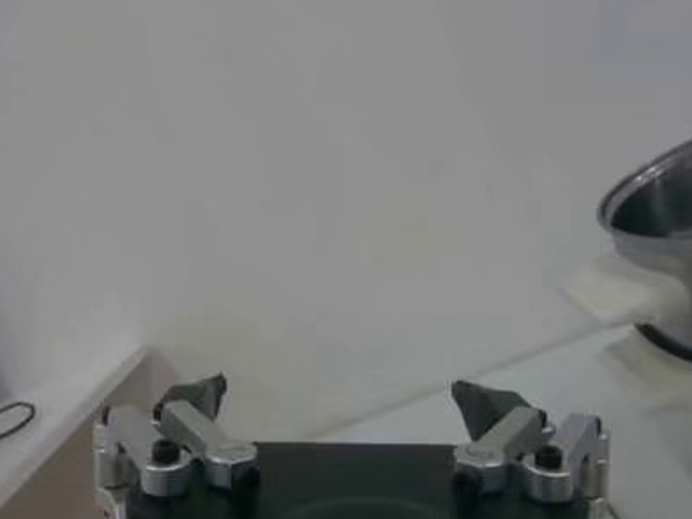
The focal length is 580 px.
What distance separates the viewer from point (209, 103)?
68.9 centimetres

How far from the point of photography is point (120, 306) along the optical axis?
759mm

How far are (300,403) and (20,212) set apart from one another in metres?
0.446

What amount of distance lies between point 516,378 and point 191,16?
57.1 cm

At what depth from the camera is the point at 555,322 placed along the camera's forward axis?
0.727m

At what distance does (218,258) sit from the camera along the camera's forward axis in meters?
0.735

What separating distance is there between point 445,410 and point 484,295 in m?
0.146

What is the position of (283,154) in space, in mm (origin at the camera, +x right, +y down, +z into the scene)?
(-77, -127, 699)

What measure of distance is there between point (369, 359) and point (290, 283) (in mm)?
141

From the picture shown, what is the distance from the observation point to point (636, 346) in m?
0.394

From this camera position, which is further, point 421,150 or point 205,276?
point 205,276

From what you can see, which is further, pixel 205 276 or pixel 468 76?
pixel 205 276

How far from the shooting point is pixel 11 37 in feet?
2.242

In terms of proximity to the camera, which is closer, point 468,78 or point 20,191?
point 468,78

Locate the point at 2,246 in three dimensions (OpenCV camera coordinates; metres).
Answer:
(-0.459, -0.017, 0.749)

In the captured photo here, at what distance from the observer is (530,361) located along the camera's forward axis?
0.721 m

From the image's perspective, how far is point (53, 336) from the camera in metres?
0.775

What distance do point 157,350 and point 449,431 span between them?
0.391 m

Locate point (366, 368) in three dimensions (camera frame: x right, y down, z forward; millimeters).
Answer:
(25, 140, 755)

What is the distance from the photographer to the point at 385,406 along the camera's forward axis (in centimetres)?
76.3

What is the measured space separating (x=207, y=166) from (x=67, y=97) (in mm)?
194
